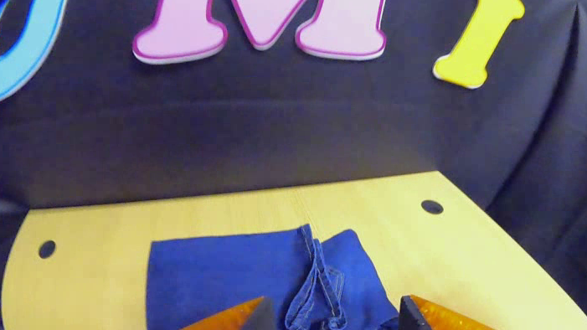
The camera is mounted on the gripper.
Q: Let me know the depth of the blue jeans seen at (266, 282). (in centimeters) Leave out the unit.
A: 35.3
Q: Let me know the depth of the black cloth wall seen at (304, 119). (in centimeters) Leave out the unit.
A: 40.0
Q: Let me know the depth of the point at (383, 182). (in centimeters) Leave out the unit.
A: 57.9
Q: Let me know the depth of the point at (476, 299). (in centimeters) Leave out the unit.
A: 30.2
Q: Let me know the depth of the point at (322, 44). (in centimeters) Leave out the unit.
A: 31.1
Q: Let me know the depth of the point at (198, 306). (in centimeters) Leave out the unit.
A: 30.8
